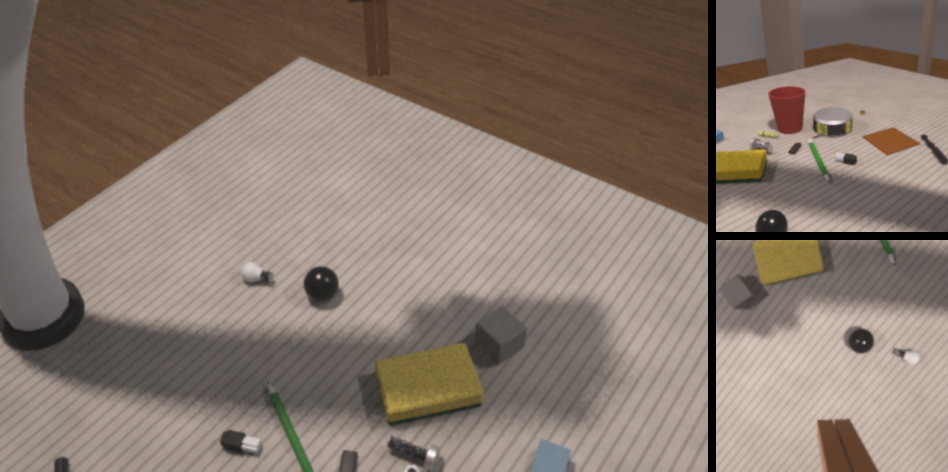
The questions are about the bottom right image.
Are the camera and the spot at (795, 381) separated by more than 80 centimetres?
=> No
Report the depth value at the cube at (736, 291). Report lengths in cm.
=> Around 35.6 centimetres
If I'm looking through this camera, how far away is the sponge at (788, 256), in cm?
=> Around 36.7 centimetres
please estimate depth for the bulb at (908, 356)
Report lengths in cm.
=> Around 42.1 centimetres
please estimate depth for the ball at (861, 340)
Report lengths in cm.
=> Around 38.8 centimetres
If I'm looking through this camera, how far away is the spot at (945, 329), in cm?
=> Around 44.1 centimetres
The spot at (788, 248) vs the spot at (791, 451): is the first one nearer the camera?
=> Yes
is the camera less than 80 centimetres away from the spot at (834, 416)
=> Yes
